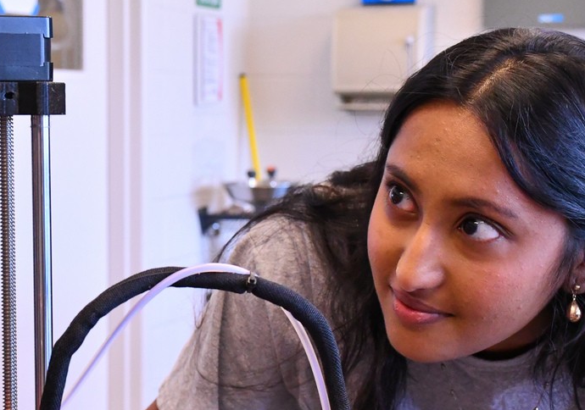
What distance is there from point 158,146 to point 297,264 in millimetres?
1588

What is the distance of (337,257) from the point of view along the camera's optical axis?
138cm

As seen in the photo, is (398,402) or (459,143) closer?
(459,143)

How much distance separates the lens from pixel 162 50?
2.92m

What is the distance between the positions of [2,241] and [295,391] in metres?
0.63

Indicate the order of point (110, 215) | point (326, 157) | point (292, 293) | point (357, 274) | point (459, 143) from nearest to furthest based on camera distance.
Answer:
point (292, 293)
point (459, 143)
point (357, 274)
point (110, 215)
point (326, 157)

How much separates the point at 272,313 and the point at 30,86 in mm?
616

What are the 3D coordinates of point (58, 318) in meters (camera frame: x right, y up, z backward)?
(-0.55, -0.26, -2.60)

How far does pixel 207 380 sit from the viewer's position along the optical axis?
4.47ft

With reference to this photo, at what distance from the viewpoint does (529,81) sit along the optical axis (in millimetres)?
1176

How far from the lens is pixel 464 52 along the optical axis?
4.03ft

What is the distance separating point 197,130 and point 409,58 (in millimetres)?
627

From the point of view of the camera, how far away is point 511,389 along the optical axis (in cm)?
131

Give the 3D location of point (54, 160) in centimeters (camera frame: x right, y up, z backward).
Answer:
(-54, 10, -254)

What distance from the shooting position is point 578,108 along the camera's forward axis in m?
1.18

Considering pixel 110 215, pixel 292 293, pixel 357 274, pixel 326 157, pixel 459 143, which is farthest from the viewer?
pixel 326 157

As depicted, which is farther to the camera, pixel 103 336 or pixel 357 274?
pixel 103 336

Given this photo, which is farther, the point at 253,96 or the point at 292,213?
the point at 253,96

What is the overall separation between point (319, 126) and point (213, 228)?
47cm

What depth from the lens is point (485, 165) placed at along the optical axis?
3.65 feet

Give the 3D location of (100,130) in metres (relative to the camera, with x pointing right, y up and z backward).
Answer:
(-0.48, 0.19, -2.80)

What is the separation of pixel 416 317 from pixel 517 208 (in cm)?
15

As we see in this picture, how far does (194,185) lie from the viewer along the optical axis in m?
3.14
